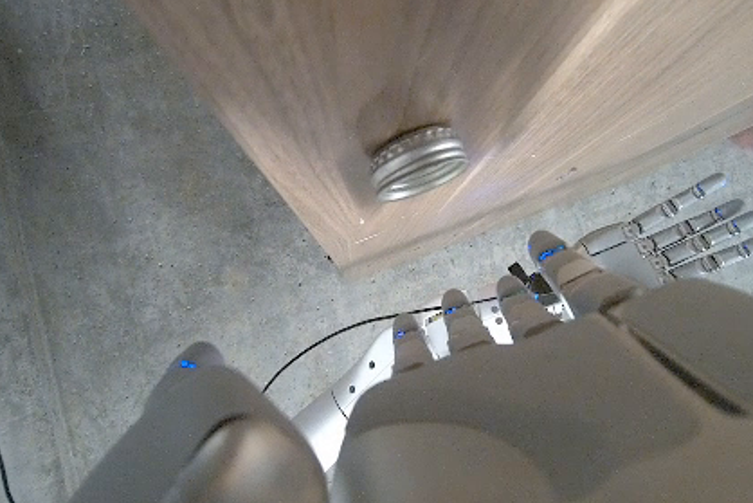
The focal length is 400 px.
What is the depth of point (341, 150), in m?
0.14
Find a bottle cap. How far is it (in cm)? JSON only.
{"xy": [418, 164], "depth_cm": 14.2}
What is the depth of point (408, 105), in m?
0.13
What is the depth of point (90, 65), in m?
0.90
